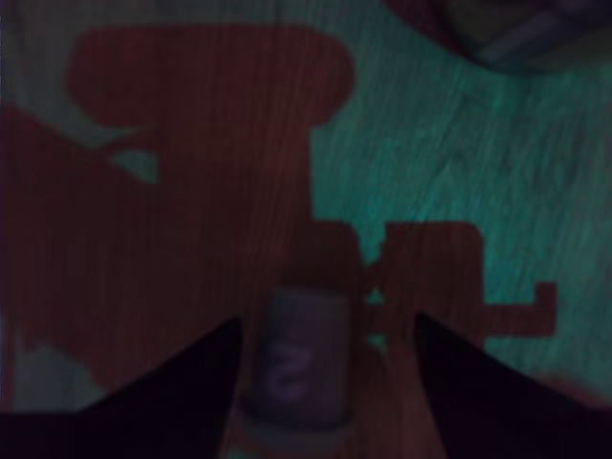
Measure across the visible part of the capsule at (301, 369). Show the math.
True span ≈ 3.0 cm
Edges: (253, 369), (348, 369)
Span in pixels = 348 − 253 = 95 px
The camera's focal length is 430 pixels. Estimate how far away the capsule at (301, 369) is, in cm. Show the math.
Distance from the camera = focal length × true span ÷ span in pixels = 430 × 3.0 ÷ 95 = 13.6 cm
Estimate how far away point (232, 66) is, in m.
0.138
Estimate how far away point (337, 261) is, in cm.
14.5
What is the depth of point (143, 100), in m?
0.142
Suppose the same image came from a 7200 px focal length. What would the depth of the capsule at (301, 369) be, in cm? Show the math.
Distance from the camera = focal length × true span ÷ span in pixels = 7200 × 3.0 ÷ 95 = 227.4 cm
